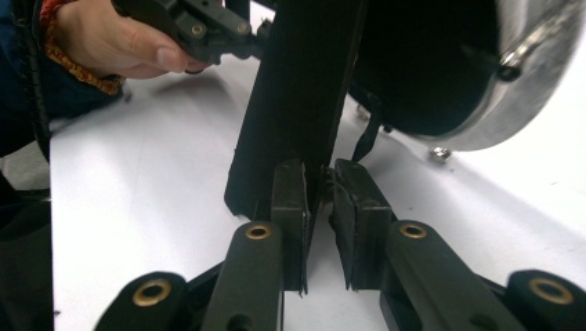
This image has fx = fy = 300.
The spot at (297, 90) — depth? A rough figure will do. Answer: Roughly 9 cm
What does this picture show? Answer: It shows a black gripper close to a flat black piece above a white table, with a round metallic object and a person's hand nearby.
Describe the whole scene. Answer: A black gripper's two jaws reach in from the bottom of the view, in front of a flat black piece standing over a white surface. At the upper right is a round metallic object with a dark interior, lying on its side. At the upper left, a person's hand holds another black mechanical device.
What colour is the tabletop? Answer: White
